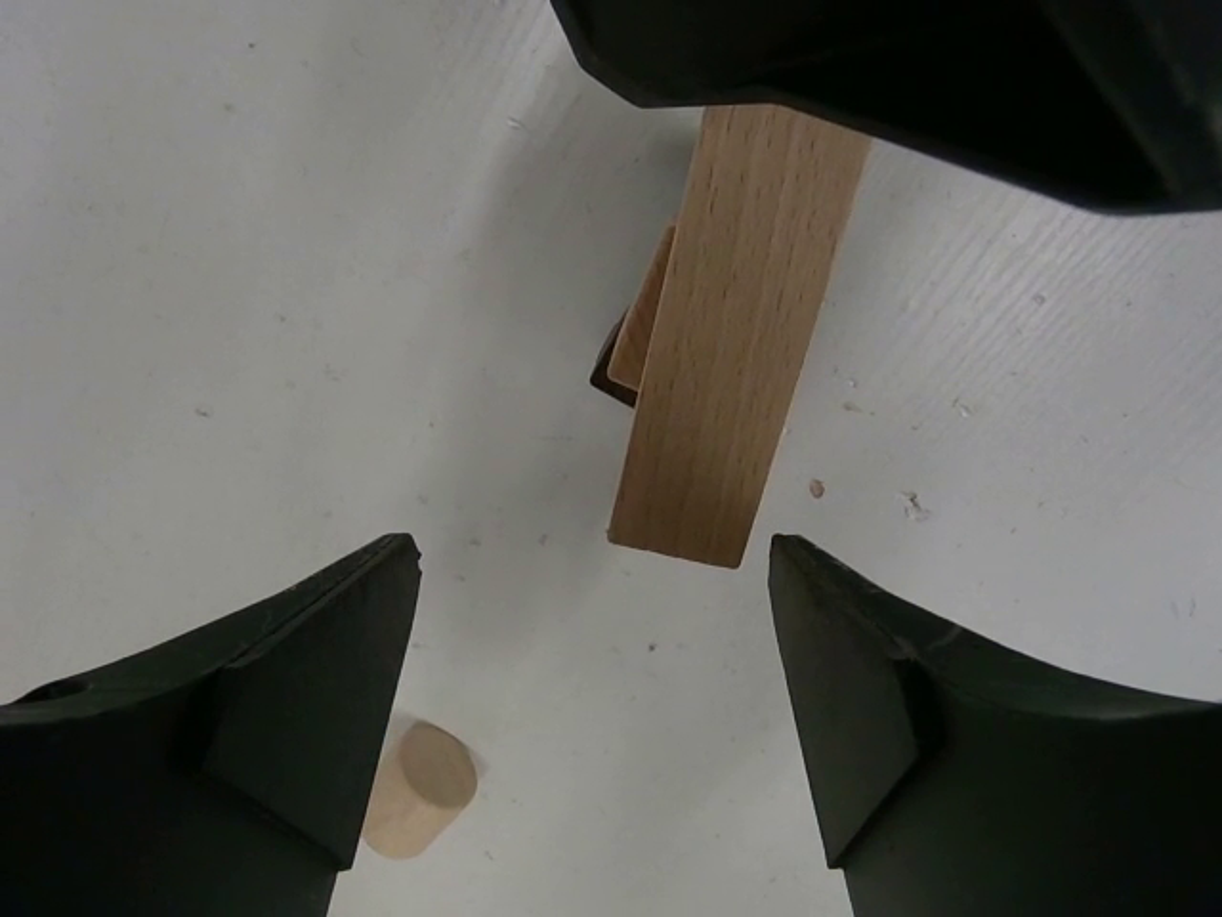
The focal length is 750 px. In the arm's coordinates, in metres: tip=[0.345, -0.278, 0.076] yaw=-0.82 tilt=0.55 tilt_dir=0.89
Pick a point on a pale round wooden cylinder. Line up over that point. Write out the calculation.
Pale round wooden cylinder: pixel (426, 782)
Spot straight below the gripper: (613, 455)
Offset right in the picture: about -0.057 m
Offset up in the picture: about -0.100 m
Picture right, in the arm's axes = (cos(yaw), sin(yaw)) = (cos(-0.82), sin(-0.82)) = (0.682, -0.731)
Picture up, in the arm's axes = (-sin(yaw), cos(yaw)) = (0.731, 0.682)
Move = offset right * picture right + offset up * picture up = -0.057 * (0.682, -0.731) + (-0.100) * (0.731, 0.682) = (-0.112, -0.027) m
New position = tip + move = (0.345, -0.278) + (-0.112, -0.027) = (0.233, -0.305) m
Distance to move = sqrt((-0.112)^2 + (-0.027)^2) = 0.115 m
Lined up before the move (within 0.02 m)? 0.115 >= 0.02, so no
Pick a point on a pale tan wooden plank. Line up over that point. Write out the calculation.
Pale tan wooden plank: pixel (774, 176)
Spot straight below the gripper: (613, 455)
Offset right in the picture: about 0.031 m
Offset up in the picture: about 0.070 m
Picture right, in the arm's axes = (cos(yaw), sin(yaw)) = (cos(-0.82), sin(-0.82)) = (0.682, -0.731)
Picture up, in the arm's axes = (-sin(yaw), cos(yaw)) = (0.731, 0.682)
Move = offset right * picture right + offset up * picture up = 0.031 * (0.682, -0.731) + 0.070 * (0.731, 0.682) = (0.072, 0.025) m
New position = tip + move = (0.345, -0.278) + (0.072, 0.025) = (0.417, -0.253) m
Distance to move = sqrt(0.072^2 + 0.025^2) = 0.076 m
Lined up before the move (within 0.02 m)? 0.076 >= 0.02, so no
